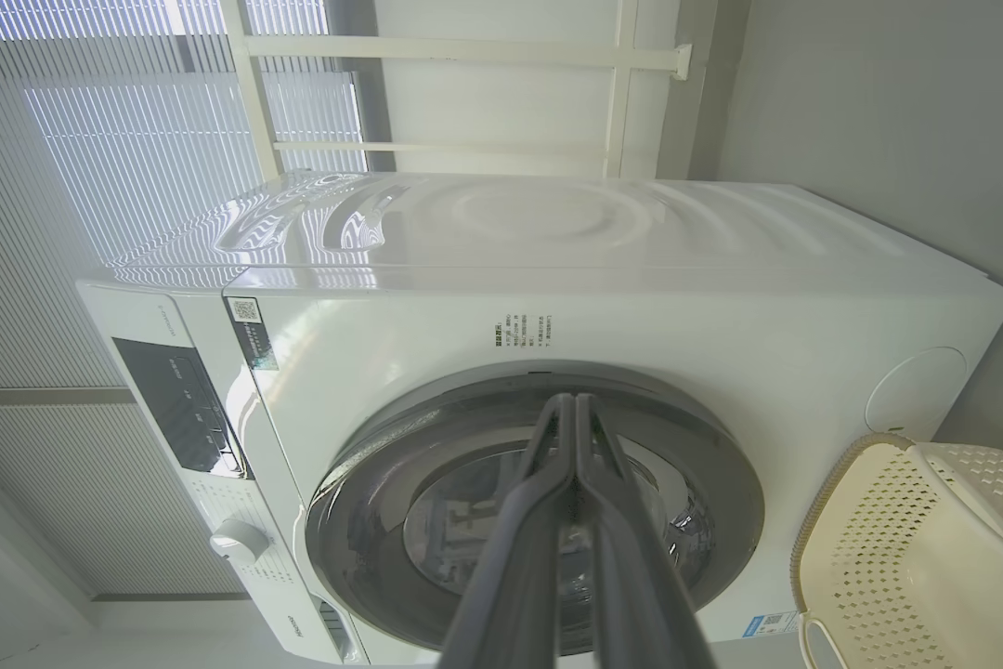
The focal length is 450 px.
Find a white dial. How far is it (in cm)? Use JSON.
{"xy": [239, 542], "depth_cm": 48.1}
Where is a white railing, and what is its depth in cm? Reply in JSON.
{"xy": [618, 57], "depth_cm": 106.4}
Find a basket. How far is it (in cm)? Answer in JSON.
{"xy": [960, 572], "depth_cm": 48.1}
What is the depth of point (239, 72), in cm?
102.9
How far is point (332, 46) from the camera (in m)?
1.026
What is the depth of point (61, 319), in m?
1.441
